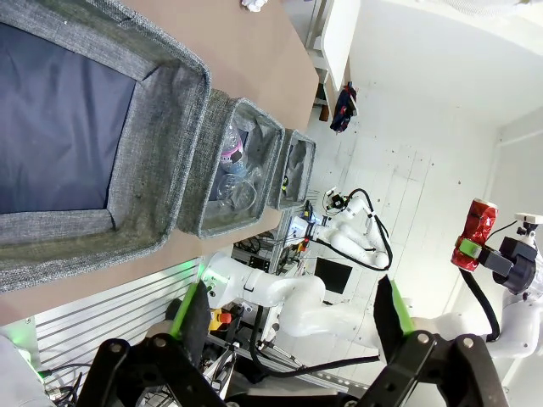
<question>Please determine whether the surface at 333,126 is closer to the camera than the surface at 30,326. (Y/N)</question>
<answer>N</answer>
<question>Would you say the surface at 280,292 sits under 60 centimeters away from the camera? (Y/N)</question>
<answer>N</answer>
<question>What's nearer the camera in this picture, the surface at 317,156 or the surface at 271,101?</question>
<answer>the surface at 271,101</answer>
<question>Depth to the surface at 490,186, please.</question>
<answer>about 337.4 centimeters</answer>
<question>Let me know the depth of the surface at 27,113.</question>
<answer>about 20.3 centimeters</answer>
